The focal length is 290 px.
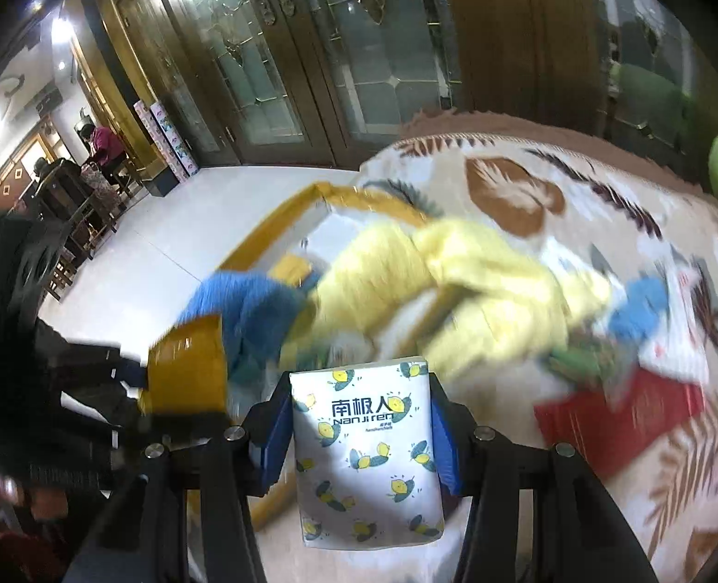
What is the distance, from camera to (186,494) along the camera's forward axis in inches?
2.31

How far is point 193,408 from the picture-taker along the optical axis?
0.12 metres

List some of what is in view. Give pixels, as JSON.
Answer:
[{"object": "red flat packet", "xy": [622, 417]}]

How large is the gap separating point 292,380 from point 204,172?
2.33 m

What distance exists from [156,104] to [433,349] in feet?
8.12

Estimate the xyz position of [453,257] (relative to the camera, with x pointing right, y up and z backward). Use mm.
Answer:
(62, 23, -181)

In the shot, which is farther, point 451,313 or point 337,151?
point 337,151

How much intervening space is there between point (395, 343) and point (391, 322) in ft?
0.06

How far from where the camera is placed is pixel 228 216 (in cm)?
128.0

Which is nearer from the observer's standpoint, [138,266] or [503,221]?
[503,221]

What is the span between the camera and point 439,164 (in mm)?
321

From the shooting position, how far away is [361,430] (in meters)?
0.09

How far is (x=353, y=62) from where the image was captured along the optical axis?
30.80 inches

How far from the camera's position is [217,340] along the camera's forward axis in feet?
0.47

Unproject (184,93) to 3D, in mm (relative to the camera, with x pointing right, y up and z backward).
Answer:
(-1182, 1375, -1323)

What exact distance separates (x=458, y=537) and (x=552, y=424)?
9.5cm

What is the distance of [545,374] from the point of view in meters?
0.17

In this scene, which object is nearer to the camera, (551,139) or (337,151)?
(551,139)
